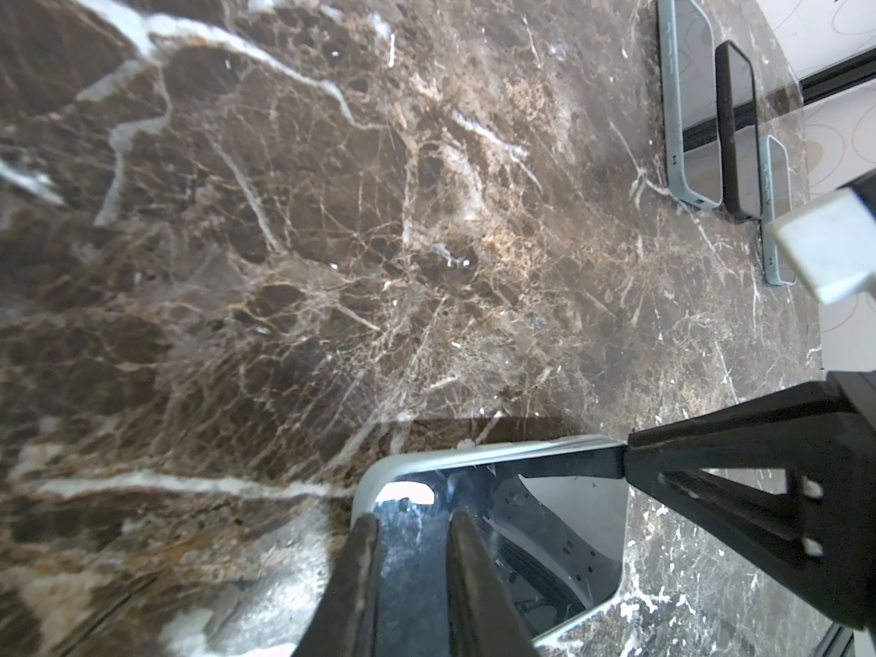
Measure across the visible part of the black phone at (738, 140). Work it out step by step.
Actual size ~ 15.7 cm
Endpoints: (731, 41), (744, 219)
Size in pixels = sqrt((744 - 731)**2 + (219 - 41)**2) = 178 px
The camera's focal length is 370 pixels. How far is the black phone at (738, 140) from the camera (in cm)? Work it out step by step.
Distance from the camera = focal length * actual size / size in pixels = 370 * 15.7 / 178 = 32.6 cm
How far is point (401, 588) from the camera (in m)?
0.119
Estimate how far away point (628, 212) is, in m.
0.236
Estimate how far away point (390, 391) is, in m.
0.131
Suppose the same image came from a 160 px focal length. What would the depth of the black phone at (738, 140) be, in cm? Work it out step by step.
Distance from the camera = focal length * actual size / size in pixels = 160 * 15.7 / 178 = 14.1 cm
